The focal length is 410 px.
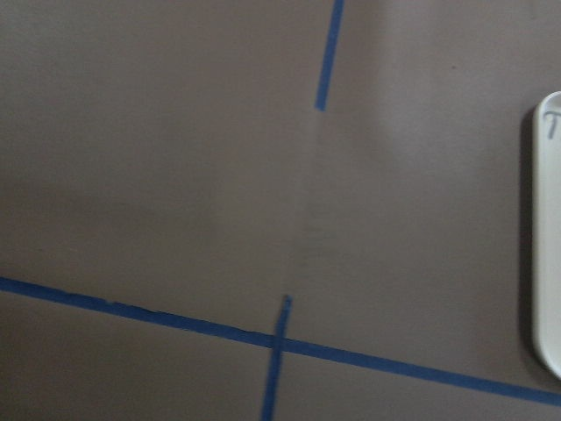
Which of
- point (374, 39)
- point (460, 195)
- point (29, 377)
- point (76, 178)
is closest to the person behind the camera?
point (29, 377)

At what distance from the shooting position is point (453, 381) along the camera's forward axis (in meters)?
0.33

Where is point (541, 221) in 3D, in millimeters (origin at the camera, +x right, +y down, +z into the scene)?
(232, 8, 362)

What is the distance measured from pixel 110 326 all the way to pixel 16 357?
0.07 meters

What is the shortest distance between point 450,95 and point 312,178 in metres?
0.16

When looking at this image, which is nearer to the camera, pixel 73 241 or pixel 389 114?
pixel 73 241

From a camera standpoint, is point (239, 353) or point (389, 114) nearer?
point (239, 353)

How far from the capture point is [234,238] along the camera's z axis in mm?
339

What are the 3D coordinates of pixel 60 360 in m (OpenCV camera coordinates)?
(-0.166, 0.111, 0.307)

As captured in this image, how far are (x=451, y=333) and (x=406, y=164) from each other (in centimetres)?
14.9

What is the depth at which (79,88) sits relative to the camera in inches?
13.97

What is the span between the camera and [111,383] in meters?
0.31

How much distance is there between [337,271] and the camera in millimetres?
341

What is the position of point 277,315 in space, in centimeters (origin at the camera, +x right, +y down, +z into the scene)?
(-0.3, 8.2, 32.8)

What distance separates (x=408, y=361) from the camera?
33.0cm

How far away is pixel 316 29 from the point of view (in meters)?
0.39

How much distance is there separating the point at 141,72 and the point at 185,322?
0.725 ft

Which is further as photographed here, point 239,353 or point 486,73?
point 486,73

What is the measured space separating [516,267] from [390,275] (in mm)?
114

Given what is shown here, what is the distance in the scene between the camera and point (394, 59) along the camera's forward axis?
1.279ft

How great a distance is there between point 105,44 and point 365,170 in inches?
10.20

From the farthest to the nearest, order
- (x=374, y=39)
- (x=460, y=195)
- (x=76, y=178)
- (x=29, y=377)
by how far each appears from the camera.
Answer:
(x=374, y=39) → (x=460, y=195) → (x=76, y=178) → (x=29, y=377)

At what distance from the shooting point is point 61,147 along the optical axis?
0.34 m
